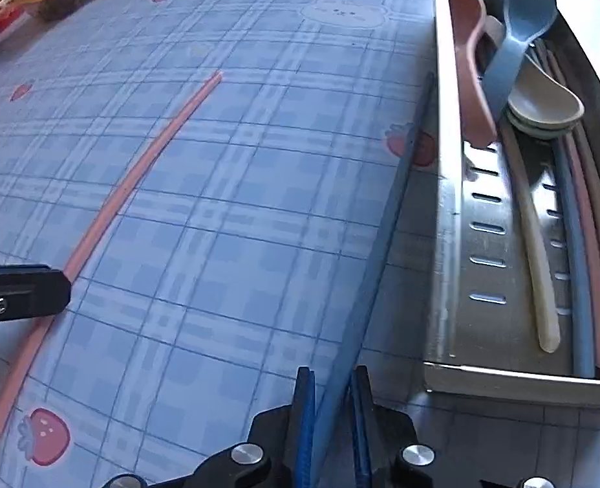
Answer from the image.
which nearer the spot at (112, 223) or the steel utensil tray located at (445, 209):
the steel utensil tray located at (445, 209)
camera proximity the spot at (352, 304) vs the spot at (309, 1):
the spot at (352, 304)
depth at the blue chopstick located at (384, 228):
16 cm
the spot at (548, 443) depth value:
11 cm
which farther the spot at (425, 57) or the spot at (579, 266):
the spot at (425, 57)
depth reading for the spot at (324, 114):
20 cm
estimated 3D distance, the blue chopstick located at (384, 228) to the steel utensil tray located at (445, 209):
5 cm
range the spot at (309, 1) to the spot at (579, 266):
27 cm
